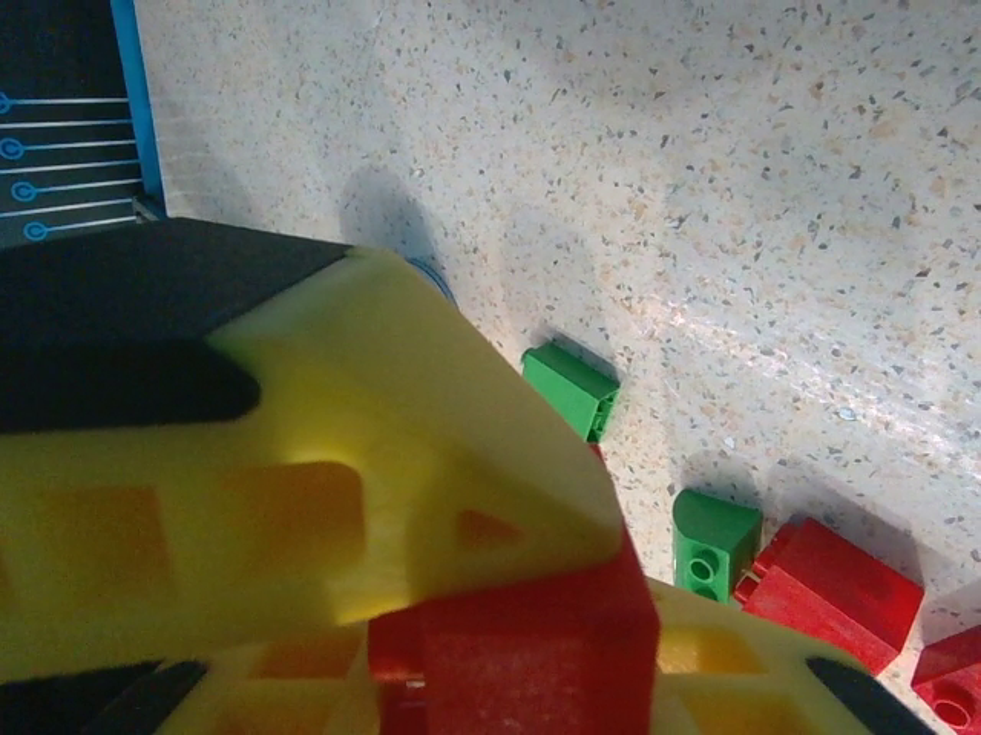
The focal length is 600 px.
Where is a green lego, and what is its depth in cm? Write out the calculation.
Location: (574, 389)
Opposite edges: (537, 348), (607, 418)
Span in the image = √((607 - 537)² + (418 - 348)²) = 99 px
Real span ≈ 4.1 cm
Distance from the camera = focal length × real span / span in the image = 600 × 4.1 / 99 = 24.8 cm
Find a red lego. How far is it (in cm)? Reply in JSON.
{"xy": [819, 585], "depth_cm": 18.0}
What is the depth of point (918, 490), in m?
0.18
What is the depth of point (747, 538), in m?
0.21
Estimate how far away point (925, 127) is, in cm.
14.9
